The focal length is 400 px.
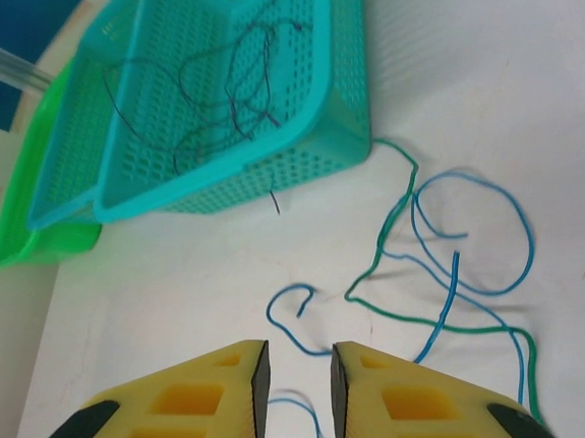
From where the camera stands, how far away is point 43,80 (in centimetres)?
80.9

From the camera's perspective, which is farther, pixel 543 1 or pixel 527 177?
pixel 543 1

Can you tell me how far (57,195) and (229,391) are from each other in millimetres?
589

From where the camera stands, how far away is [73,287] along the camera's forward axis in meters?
0.649

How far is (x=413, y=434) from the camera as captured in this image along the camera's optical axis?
0.058 metres

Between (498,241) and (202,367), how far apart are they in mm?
197

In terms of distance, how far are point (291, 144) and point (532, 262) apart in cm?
14.1

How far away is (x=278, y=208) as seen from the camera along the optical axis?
0.345 metres

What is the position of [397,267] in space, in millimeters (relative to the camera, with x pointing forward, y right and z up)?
(260, 68, -32)

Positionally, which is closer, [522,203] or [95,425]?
[95,425]

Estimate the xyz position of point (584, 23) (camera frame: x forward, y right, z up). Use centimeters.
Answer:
(22.2, 16.5, 11.0)

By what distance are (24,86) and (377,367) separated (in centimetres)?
95.9

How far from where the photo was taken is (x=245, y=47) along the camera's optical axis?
465mm

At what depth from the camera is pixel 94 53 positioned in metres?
0.643

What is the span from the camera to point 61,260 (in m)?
0.704

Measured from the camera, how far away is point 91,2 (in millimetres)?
640

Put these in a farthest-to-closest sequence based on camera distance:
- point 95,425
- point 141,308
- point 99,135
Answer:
point 99,135 > point 141,308 > point 95,425
